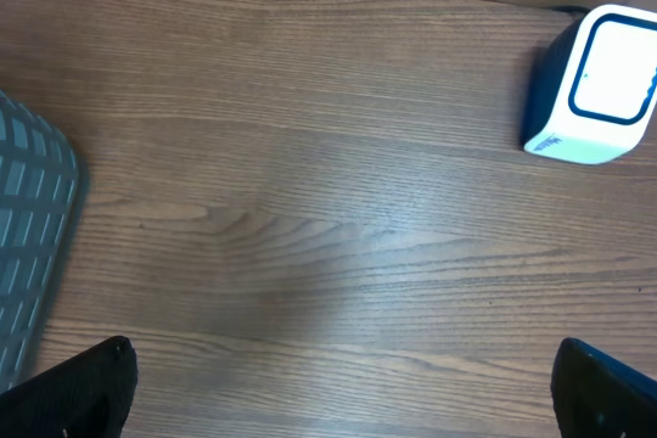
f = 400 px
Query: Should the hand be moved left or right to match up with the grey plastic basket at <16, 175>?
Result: left
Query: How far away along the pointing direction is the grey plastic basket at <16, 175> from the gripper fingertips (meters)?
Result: 0.189
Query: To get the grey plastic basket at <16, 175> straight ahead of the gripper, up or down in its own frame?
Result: down
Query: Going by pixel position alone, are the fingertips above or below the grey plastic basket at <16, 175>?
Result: below
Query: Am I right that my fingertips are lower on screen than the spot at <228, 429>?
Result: no
